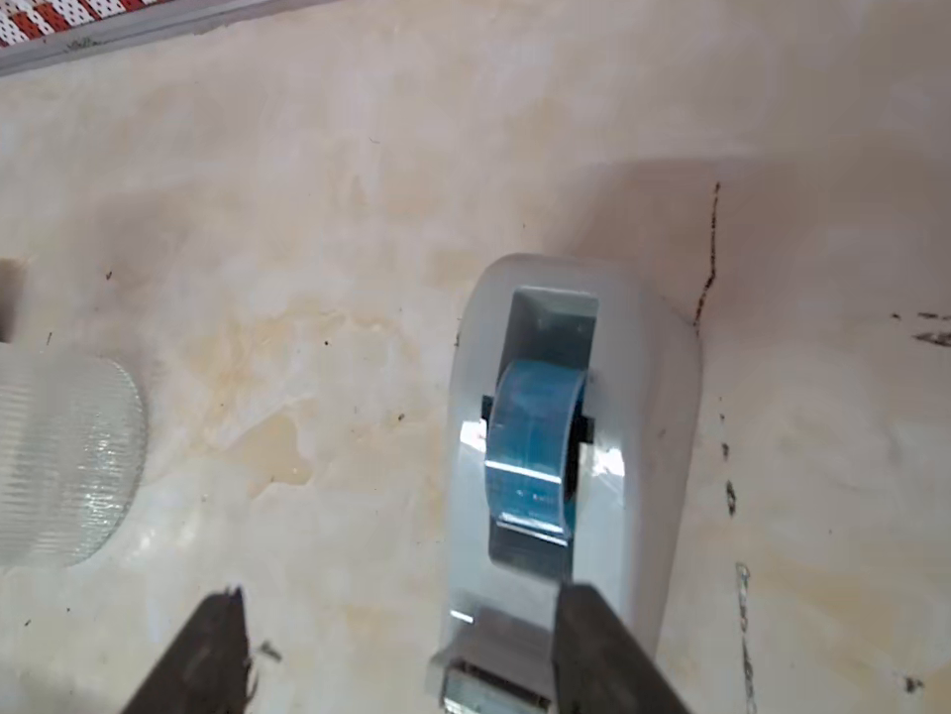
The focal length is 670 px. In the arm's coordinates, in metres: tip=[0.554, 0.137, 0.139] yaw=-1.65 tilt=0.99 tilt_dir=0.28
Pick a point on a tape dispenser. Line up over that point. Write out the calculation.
Tape dispenser: at (566, 426)
Where the gripper would land: (591, 627)
Error right in the image ≈ 0.012 m (measured parallel to the ground, though from here the point appears left of the landing spot)
Error up in the image ≈ 0.040 m
Image right, in the arm's axes = (cos(yaw), sin(yaw)) = (cos(-1.65), sin(-1.65)) = (-0.079, -0.997)
Image up, in the arm's axes = (-sin(yaw), cos(yaw)) = (0.997, -0.079)
Move = error right · image right + error up · image up = 0.012 · (-0.079, -0.997) + 0.040 · (0.997, -0.079) = (0.039, -0.015) m
Goal = tip + move = (0.554, 0.137) + (0.039, -0.015) = (0.593, 0.122) m
Length of the move = √(0.039² + (-0.015)²) = 0.042 m
Already lined up (within 0.02 m)? 0.042 ≥ 0.02, so no
